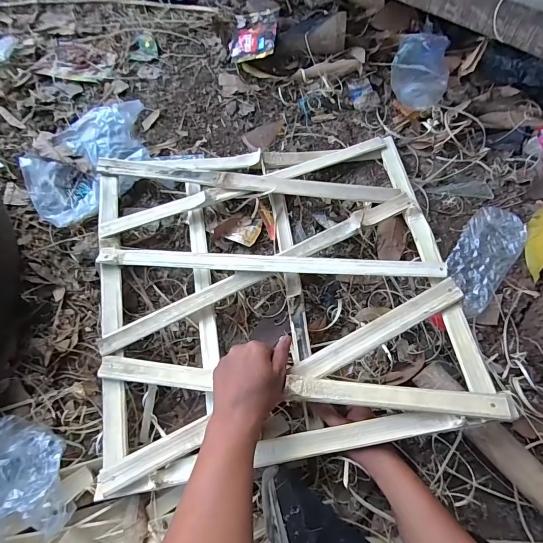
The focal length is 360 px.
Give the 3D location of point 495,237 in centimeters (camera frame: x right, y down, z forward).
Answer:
(36.0, -5.4, 56.4)

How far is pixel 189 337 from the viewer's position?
1.811 feet

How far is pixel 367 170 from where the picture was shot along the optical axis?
65.6cm

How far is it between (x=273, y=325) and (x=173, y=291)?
16.9cm

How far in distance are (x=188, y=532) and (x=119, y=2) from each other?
1037 millimetres

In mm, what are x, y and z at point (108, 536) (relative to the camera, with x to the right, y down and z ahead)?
(-199, 324, 433)

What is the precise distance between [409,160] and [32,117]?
0.704 metres

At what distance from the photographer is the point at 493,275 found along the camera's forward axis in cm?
54.3

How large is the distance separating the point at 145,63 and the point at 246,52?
215mm

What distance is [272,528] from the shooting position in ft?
1.204

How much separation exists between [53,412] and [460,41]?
983 millimetres

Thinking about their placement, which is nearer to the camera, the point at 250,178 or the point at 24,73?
the point at 250,178

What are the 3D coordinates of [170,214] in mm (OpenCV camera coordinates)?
(-163, -90, 597)

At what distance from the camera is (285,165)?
2.159 feet

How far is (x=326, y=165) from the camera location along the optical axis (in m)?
0.646

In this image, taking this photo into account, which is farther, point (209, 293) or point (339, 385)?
point (209, 293)

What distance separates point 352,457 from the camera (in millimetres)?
420

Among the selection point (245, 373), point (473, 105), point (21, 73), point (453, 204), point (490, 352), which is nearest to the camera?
point (245, 373)

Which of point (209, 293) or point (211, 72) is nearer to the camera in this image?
point (209, 293)

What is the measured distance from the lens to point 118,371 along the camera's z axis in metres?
0.476

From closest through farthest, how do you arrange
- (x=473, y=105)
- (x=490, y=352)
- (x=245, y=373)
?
(x=245, y=373), (x=490, y=352), (x=473, y=105)

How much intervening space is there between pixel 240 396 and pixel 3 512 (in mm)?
292

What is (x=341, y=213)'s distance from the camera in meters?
0.619
